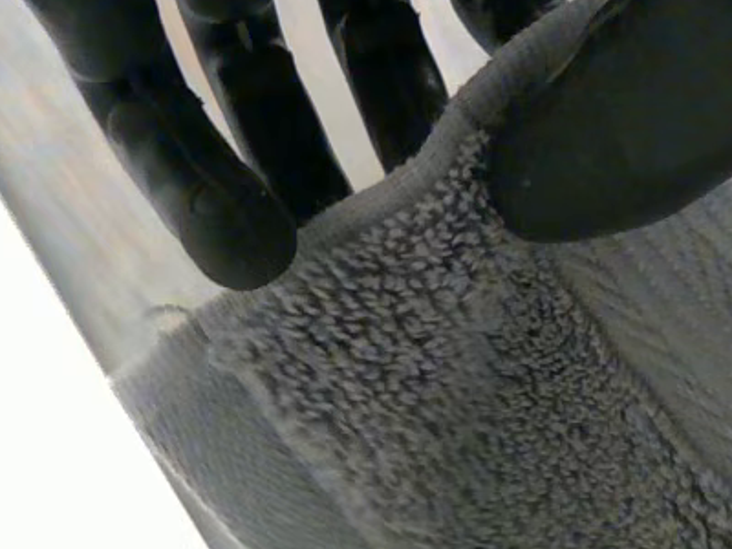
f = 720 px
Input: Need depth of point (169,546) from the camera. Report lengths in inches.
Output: 25.5 in
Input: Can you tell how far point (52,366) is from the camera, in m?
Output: 0.656 m
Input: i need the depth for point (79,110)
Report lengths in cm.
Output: 68.7 cm
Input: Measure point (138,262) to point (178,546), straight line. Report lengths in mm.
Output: 259 mm
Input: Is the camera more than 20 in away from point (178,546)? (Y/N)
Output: Y
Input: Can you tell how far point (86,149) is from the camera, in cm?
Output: 68.9 cm
